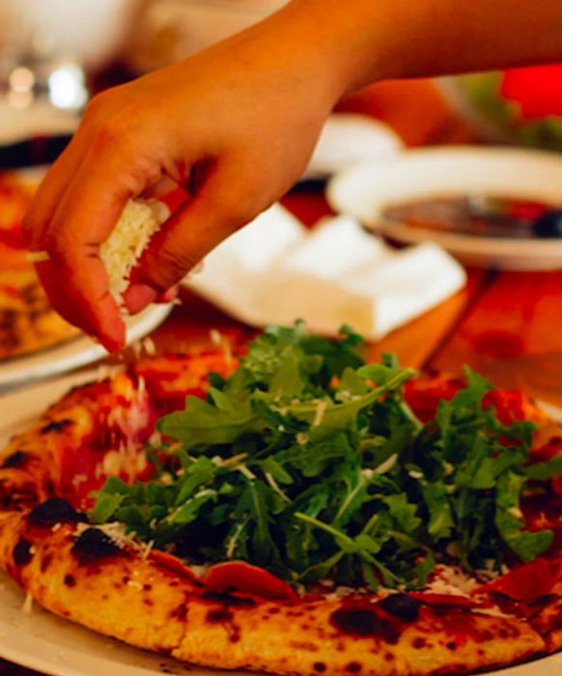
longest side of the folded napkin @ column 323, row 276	16 centimeters.
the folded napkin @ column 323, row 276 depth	101 centimeters.
